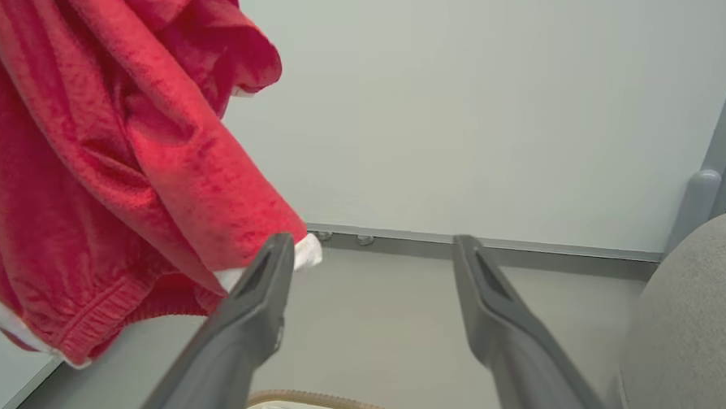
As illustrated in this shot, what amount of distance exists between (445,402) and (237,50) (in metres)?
0.544

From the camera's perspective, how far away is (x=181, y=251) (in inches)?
6.69

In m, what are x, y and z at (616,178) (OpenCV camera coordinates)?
(0.387, -0.039, 0.608)

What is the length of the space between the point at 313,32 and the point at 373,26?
0.095 metres

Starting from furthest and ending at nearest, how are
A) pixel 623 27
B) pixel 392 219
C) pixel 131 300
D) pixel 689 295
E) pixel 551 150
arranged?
pixel 392 219
pixel 551 150
pixel 623 27
pixel 689 295
pixel 131 300

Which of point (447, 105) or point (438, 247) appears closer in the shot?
point (447, 105)

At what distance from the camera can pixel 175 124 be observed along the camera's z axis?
150 mm

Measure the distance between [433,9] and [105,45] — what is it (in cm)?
50.3

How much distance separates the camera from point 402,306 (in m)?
0.722

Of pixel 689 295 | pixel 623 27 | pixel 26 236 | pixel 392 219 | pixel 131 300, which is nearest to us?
pixel 26 236

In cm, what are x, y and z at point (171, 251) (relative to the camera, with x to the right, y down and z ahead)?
(-8.2, 2.0, 17.0)

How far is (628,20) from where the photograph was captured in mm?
500

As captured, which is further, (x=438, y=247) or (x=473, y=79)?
(x=438, y=247)

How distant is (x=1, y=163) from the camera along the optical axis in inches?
5.93

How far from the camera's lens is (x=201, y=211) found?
0.496ft

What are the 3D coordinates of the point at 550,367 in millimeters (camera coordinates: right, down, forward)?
(32, 28, 67)

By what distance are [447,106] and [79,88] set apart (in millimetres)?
545

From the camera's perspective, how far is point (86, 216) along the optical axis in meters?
0.175

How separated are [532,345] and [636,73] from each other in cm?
59.9

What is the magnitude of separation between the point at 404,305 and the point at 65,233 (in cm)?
61.6

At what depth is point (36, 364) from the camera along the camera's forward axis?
1.900ft

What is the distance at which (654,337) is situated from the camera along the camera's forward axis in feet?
1.213
